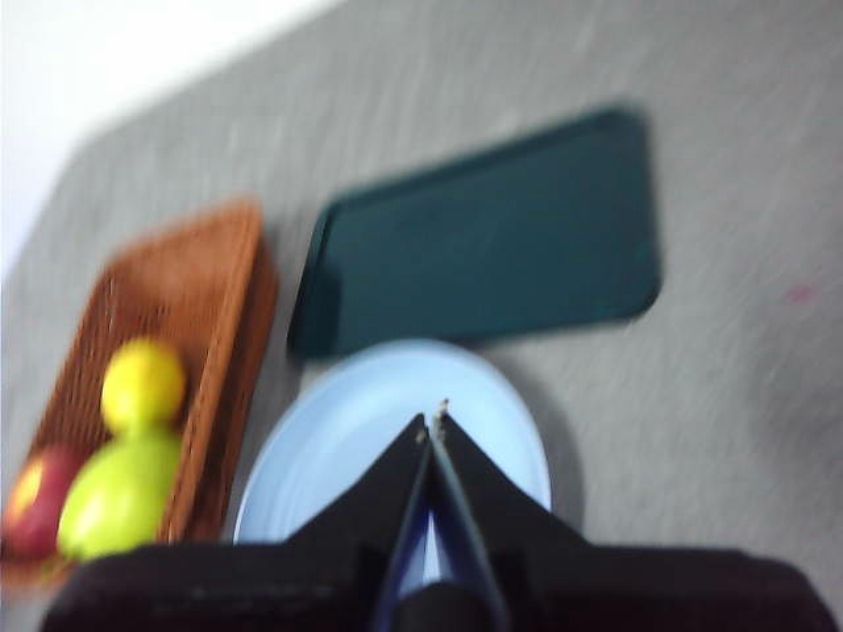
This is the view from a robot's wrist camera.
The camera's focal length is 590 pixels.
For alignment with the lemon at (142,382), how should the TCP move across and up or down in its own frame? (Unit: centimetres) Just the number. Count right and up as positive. -21.4, -13.5
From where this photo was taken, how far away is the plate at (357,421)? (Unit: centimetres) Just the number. 37.9
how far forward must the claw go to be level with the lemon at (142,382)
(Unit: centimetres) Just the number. 29.0
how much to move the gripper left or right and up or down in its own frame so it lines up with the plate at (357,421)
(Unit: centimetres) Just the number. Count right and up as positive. -4.8, -12.9
